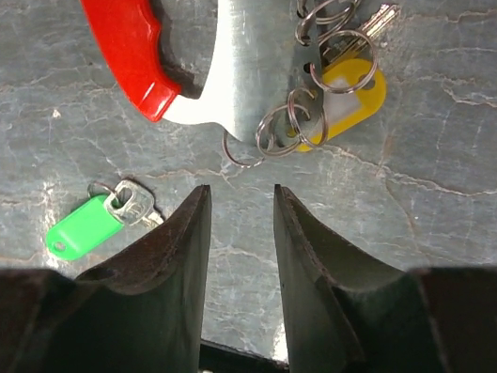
If someone looks at this photo as it is, which side, right or left, should they search for the yellow tag located at 349,109?
=> Right
For a narrow frame that holds only half the photo, left or right, which half should go in so the yellow tag located at 349,109 is included?
=> Right
Where would the green tag located at 86,227 land, bottom or top, once the image is given a quarter-turn clockwise?
=> Top
If a tag for the gripper must sit beside it facing the green tag located at 86,227, should it go on the gripper's right or left side?
=> Left
Cropping away the lower part of the picture bit by bit, which of the green tag located at 86,227 or the yellow tag located at 349,109 is the last to remain?
=> The yellow tag
